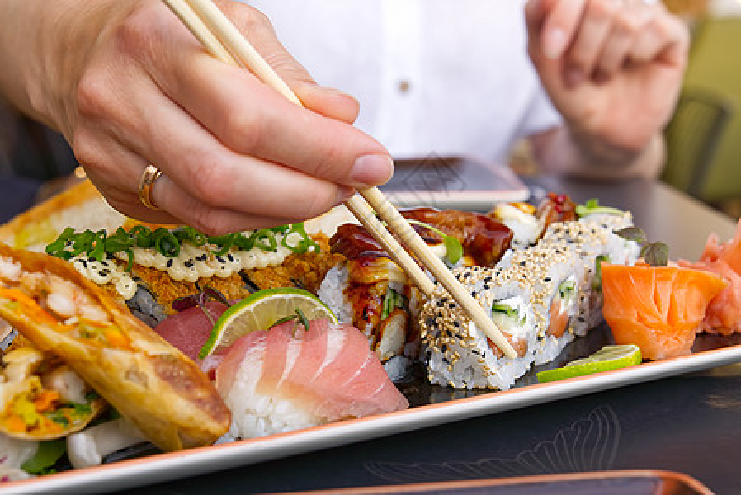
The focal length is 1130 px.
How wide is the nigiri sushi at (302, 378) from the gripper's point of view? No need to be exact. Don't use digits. Thirty-four millimetres.
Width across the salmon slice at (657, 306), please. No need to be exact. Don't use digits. Thirty-nine millimetres.
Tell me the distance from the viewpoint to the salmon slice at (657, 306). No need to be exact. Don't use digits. Four hundred twenty millimetres.
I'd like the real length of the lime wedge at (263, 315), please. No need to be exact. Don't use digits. Forty-six millimetres.
